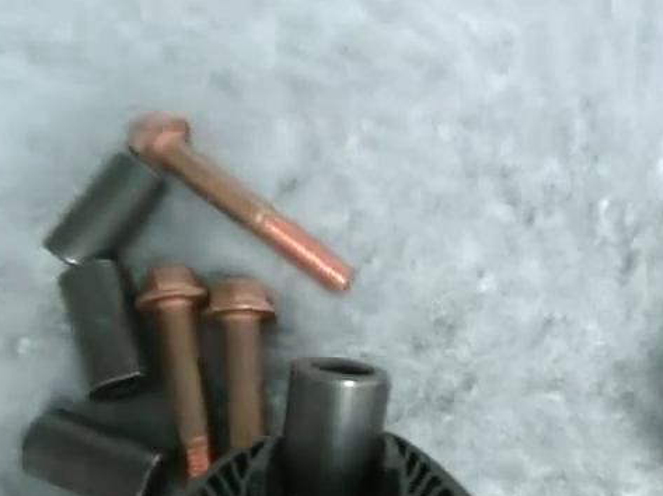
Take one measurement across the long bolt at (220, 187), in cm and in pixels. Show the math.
Real size ≈ 7.5 cm
Endpoints: (139, 119), (343, 289)
Size in pixels = sqrt((343 - 139)^2 + (289 - 119)^2) = 266 px
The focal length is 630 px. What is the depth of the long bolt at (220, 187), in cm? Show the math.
Depth = focal length * real size / size in pixels = 630 * 7.5 / 266 = 17.8 cm
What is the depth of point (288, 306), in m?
0.17
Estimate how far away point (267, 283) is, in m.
0.17
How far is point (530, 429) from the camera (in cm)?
15.8
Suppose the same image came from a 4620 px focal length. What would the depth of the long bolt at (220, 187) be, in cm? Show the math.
Depth = focal length * real size / size in pixels = 4620 * 7.5 / 266 = 130.3 cm
